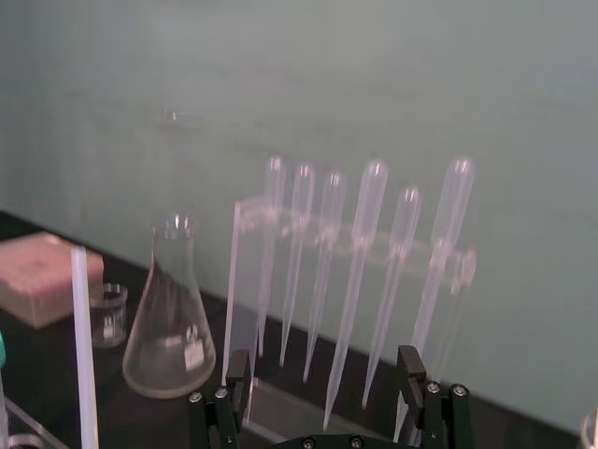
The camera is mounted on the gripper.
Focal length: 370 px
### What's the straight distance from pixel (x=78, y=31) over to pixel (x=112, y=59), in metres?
Approx. 0.129 m

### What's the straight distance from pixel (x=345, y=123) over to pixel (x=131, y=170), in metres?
Approx. 0.564 m

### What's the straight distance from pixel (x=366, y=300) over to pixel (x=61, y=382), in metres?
Approx. 0.485 m

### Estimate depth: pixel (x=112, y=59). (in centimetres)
Approx. 84.2 cm

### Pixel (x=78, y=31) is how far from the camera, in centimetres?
Approx. 86.9 cm

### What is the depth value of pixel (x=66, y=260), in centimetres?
Approx. 42.7 cm

